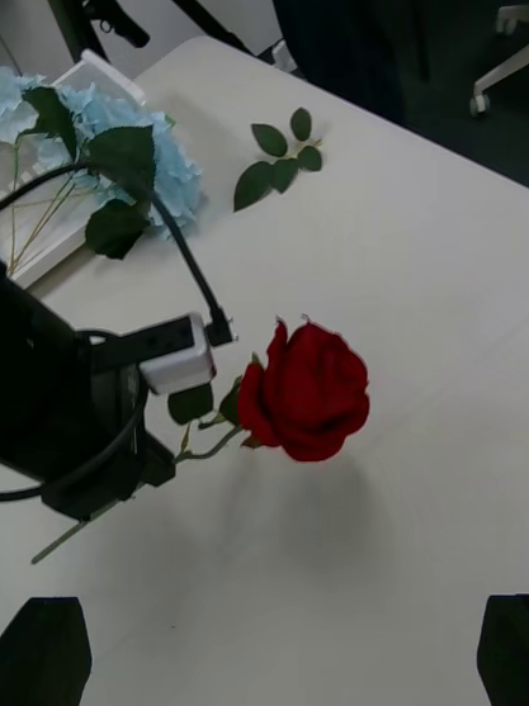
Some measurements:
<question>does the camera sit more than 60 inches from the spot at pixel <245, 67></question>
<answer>Nope.</answer>
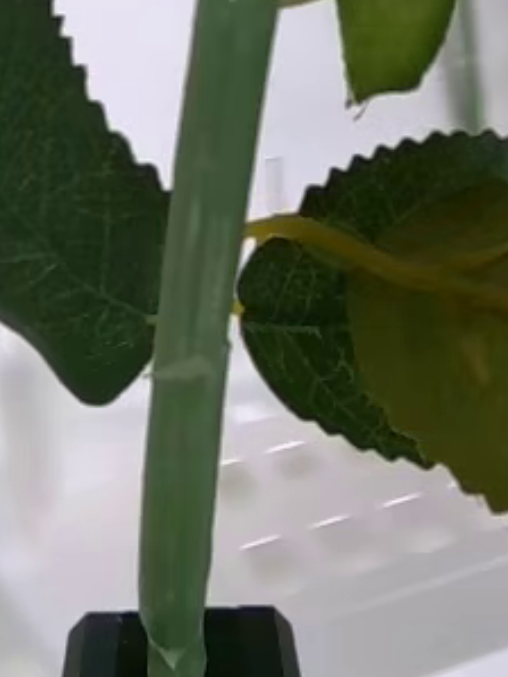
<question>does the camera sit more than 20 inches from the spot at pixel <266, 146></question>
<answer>Nope.</answer>
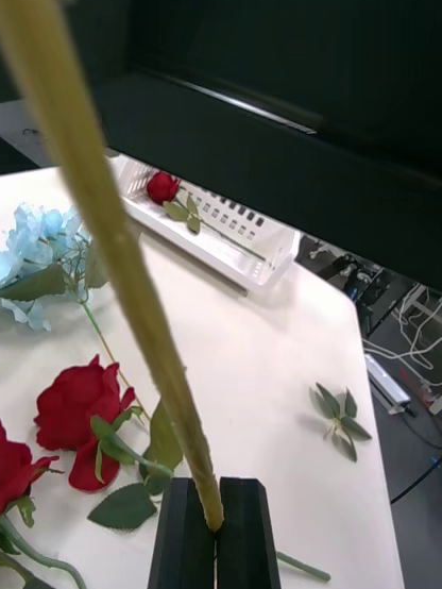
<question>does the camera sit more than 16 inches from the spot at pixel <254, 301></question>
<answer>Yep.</answer>
